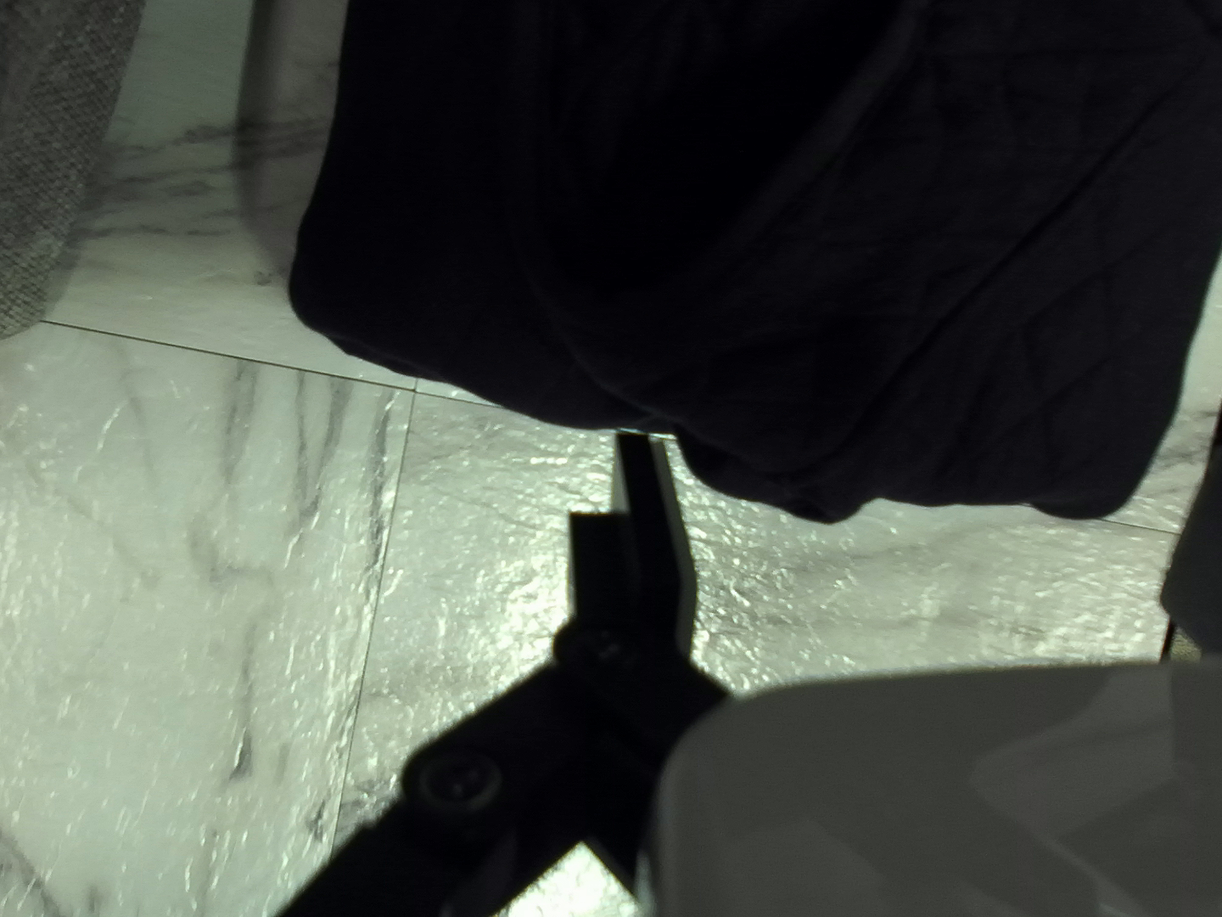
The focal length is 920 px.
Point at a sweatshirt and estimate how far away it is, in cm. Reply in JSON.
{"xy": [802, 255], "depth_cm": 17.8}
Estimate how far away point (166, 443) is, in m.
0.24
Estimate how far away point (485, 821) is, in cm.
8.9
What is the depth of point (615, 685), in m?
0.10
